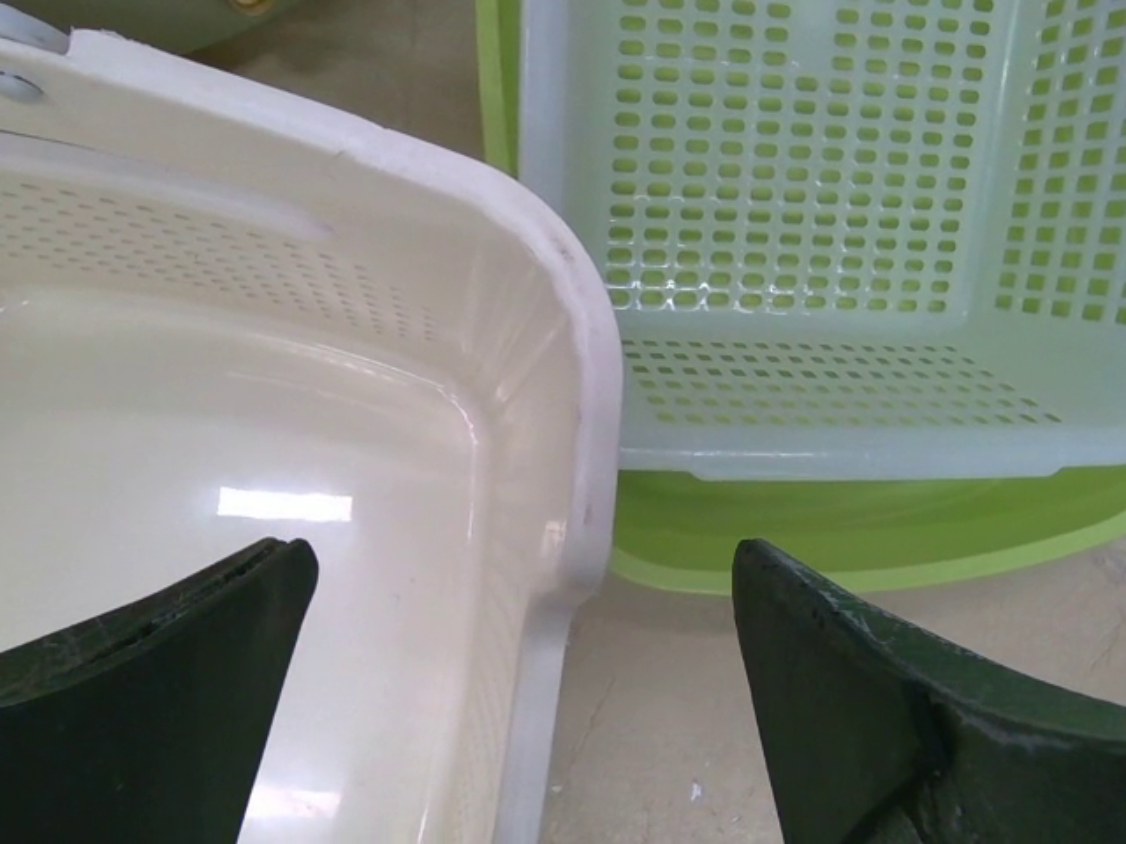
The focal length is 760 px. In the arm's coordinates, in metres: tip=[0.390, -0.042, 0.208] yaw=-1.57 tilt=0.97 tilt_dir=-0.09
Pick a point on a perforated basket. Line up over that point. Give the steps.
Perforated basket: at (910, 201)
Spot straight below the gripper: (478, 536)
Offset right in the image: about 0.193 m
Offset up in the image: about 0.155 m
Image right, in the arm's axes = (cos(yaw), sin(yaw)) = (cos(-1.57), sin(-1.57)) = (0.001, -1.000)
Image up, in the arm's axes = (-sin(yaw), cos(yaw)) = (1.000, 0.001)
Move = offset right * image right + offset up * image up = 0.193 * (0.001, -1.000) + 0.155 * (1.000, 0.001) = (0.155, -0.193) m
Goal = tip + move = (0.390, -0.042) + (0.155, -0.193) = (0.545, -0.235) m
Length of the move = sqrt(0.155^2 + (-0.193)^2) = 0.248 m
Already lined up (within 0.02 m)? 0.248 >= 0.02, so no
